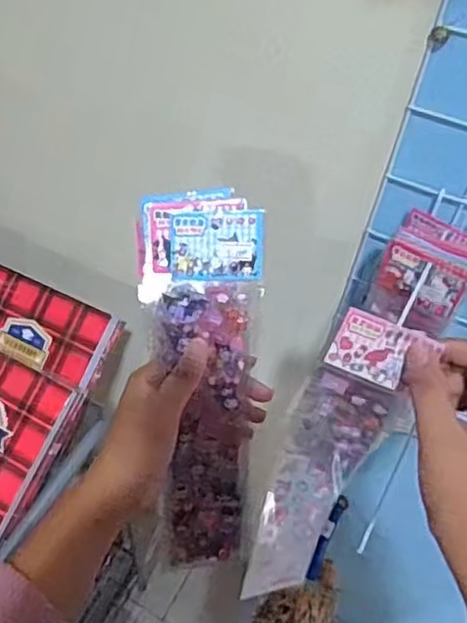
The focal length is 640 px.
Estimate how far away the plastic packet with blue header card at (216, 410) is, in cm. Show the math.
Opposite edges: (214, 210), (184, 565)
Physical size ≈ 25.4 cm
Size in the image = sqrt((214 - 184)^2 + (565 - 210)^2) = 356 px
Distance from the camera = focal length * physical size / size in the image = 640 * 25.4 / 356 = 45.7 cm
